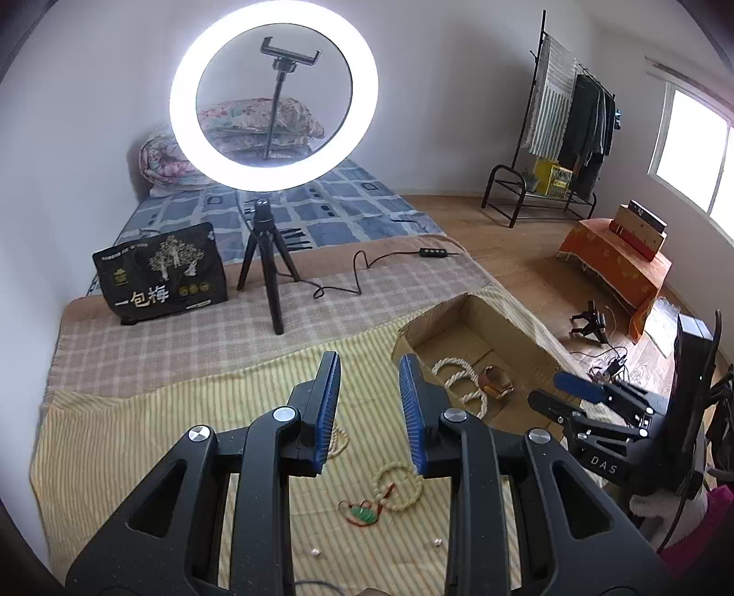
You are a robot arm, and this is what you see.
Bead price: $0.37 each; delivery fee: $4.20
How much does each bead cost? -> Each bead costs $0.37.
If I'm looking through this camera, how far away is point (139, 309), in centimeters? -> 37
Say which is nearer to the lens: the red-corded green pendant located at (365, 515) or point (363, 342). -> red-corded green pendant located at (365, 515)
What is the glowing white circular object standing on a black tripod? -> A ring light
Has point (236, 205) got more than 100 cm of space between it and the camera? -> no
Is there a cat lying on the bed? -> No, there is no cat on the bed.
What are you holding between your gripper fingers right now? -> Nothing
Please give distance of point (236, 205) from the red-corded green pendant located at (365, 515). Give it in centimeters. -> 87
